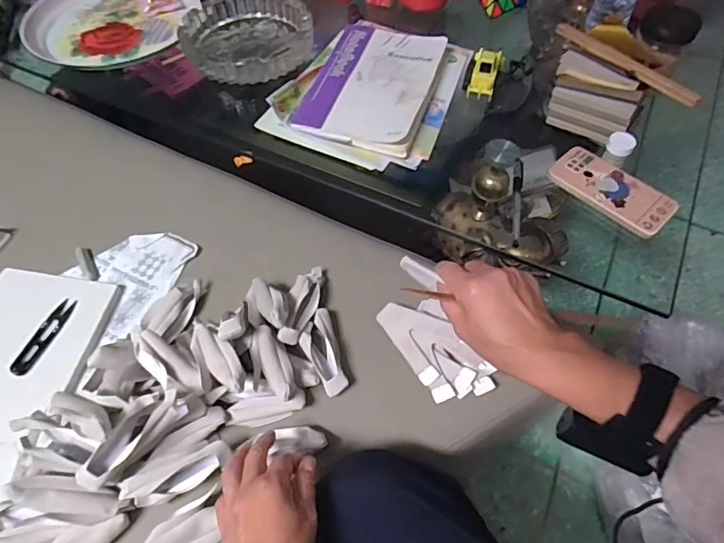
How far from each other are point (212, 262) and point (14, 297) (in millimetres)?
252

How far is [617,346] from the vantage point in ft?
2.946

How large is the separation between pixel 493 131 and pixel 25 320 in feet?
3.197

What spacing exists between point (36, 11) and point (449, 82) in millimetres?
774

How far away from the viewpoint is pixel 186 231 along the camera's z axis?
715mm

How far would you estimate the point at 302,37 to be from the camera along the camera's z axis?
0.805 m

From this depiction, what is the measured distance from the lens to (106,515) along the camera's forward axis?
468 millimetres

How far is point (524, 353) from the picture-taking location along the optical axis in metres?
0.378

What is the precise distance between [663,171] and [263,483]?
4.571 feet

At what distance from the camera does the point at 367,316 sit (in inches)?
24.50

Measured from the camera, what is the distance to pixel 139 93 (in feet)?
4.163

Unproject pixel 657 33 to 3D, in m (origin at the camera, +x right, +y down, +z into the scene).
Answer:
(0.434, -0.349, 0.717)

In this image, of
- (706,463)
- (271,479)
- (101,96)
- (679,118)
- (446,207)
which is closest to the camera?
(706,463)

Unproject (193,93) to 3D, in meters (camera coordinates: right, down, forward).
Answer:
(-0.458, -0.484, 1.327)

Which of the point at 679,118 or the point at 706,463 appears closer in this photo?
the point at 706,463

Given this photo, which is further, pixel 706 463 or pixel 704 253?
pixel 704 253

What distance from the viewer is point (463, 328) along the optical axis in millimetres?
406

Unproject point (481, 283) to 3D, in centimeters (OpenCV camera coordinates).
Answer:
(9.6, 0.9, 39.4)

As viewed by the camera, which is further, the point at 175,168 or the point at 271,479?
the point at 175,168

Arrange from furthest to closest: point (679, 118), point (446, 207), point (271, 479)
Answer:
point (679, 118) > point (446, 207) > point (271, 479)

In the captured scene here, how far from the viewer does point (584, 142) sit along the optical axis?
73.4 cm

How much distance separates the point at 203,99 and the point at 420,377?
1.088m

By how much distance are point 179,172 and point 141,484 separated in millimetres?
509
